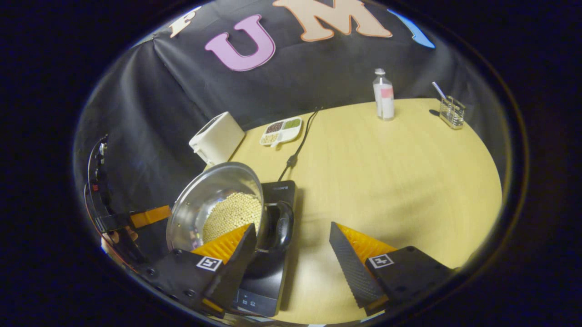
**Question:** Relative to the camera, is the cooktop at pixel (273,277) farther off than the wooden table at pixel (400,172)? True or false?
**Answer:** false

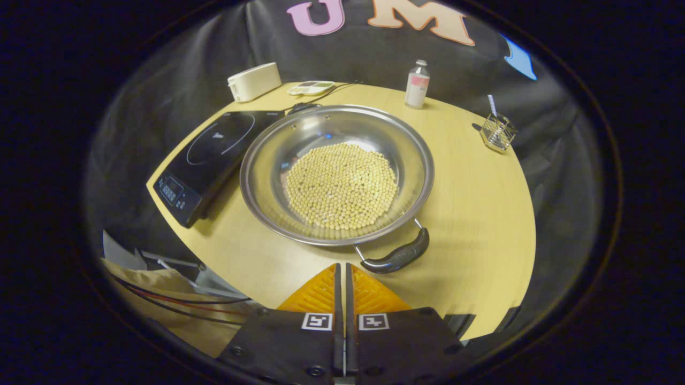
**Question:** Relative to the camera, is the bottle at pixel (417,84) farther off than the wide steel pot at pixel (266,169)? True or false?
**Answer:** true

